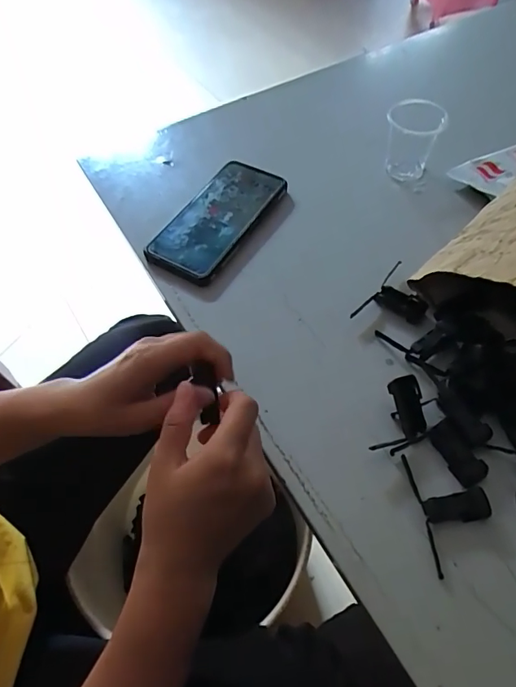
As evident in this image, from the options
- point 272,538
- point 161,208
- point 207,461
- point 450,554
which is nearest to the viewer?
point 207,461

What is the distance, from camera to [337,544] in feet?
1.03

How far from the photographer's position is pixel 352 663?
29.3 centimetres

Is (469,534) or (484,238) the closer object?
(469,534)

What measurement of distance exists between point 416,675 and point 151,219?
475 mm

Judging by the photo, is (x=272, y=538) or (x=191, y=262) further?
(x=272, y=538)

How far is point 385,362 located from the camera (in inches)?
15.47

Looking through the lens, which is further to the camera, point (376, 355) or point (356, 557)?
point (376, 355)

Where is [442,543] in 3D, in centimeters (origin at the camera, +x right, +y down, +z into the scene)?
(12.9, 14.0, 31.2)

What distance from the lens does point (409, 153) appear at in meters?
0.51

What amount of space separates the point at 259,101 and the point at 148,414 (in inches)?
20.67

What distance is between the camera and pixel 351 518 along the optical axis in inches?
12.80

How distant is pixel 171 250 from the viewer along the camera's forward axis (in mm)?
454

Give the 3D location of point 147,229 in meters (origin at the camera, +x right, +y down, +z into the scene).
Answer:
(-0.125, -0.128, 0.502)

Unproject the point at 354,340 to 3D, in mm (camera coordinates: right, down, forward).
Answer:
(89, -3, 410)

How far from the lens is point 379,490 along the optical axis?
33.3 cm

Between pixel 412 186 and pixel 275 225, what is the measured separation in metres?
0.16

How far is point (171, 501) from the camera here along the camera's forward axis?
269mm

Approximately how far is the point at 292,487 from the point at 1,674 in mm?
271

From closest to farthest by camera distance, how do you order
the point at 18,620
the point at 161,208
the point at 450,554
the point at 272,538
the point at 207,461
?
1. the point at 207,461
2. the point at 450,554
3. the point at 18,620
4. the point at 161,208
5. the point at 272,538

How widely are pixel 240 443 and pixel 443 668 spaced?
0.19m

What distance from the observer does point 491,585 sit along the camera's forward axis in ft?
0.98

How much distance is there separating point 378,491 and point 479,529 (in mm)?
72
